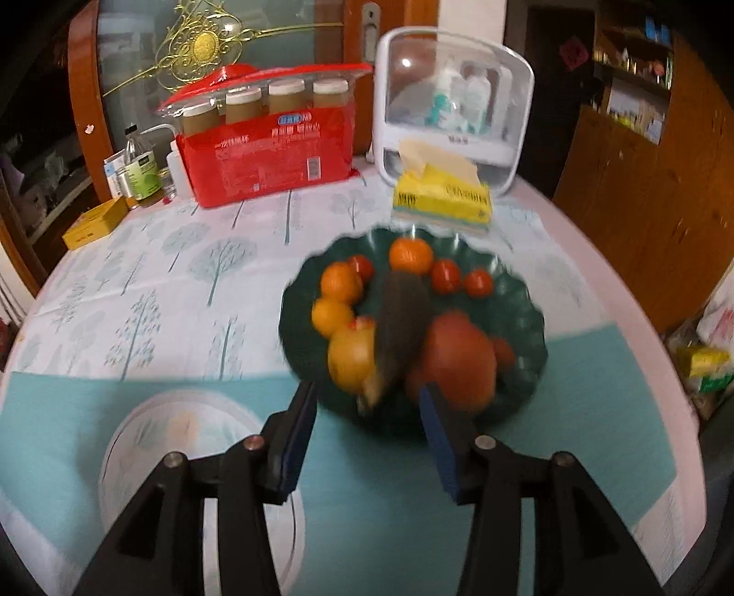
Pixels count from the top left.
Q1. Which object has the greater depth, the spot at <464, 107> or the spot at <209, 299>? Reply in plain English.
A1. The spot at <464, 107> is the farther one.

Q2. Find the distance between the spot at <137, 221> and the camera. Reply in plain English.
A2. 40.8 centimeters or so.

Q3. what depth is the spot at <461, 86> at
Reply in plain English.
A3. About 32.7 centimeters from the camera.

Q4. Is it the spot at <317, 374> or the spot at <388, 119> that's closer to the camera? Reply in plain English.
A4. The nearer one is the spot at <317, 374>.

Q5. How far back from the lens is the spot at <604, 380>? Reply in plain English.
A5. Roughly 21.5 centimeters from the viewpoint.

